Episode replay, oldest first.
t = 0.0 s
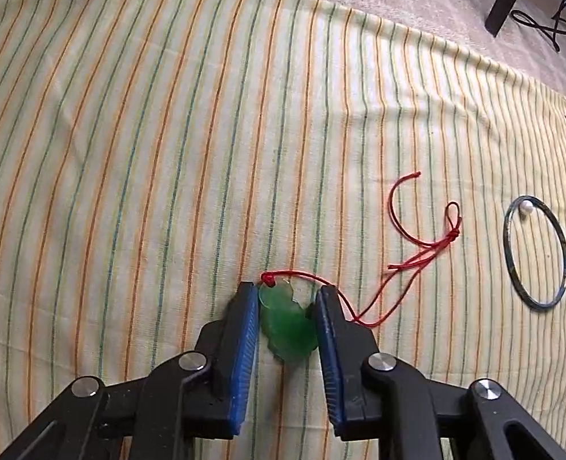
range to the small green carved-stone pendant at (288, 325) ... 12 centimetres
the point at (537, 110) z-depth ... 20 centimetres
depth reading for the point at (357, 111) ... 15 centimetres
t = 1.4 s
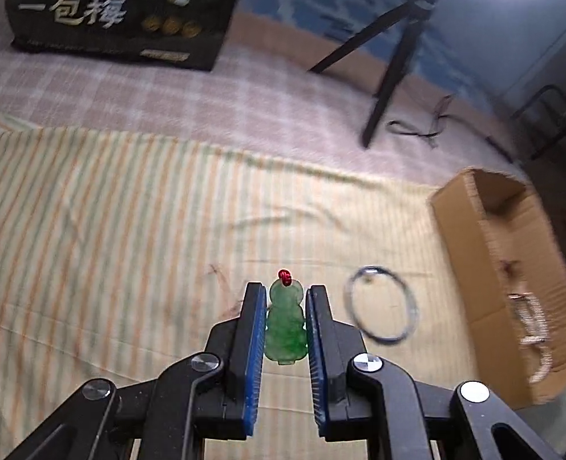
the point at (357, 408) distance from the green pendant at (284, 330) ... 5 centimetres
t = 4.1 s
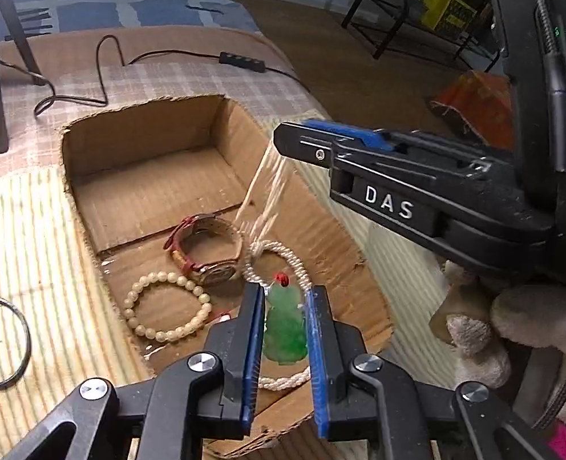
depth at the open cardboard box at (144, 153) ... 30 centimetres
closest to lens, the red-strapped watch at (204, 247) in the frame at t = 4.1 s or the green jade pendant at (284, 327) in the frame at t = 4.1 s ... The green jade pendant
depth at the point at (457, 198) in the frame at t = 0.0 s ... 16 centimetres
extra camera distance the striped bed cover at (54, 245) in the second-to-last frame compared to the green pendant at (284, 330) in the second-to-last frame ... 8 centimetres
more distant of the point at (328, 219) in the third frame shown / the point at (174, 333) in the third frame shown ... The point at (328, 219) in the third frame shown
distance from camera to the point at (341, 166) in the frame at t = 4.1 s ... 12 centimetres
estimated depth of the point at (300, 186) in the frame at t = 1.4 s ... 31 centimetres
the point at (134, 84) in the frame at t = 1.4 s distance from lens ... 29 centimetres
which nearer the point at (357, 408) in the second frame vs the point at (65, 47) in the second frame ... The point at (357, 408) in the second frame
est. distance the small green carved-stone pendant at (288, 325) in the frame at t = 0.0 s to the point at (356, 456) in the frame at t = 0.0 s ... 6 centimetres
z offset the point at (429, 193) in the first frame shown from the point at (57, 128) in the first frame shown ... 4 centimetres
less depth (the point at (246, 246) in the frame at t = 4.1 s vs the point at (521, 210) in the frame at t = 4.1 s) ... The point at (521, 210) in the frame at t = 4.1 s
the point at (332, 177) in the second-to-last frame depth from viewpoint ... 33 centimetres
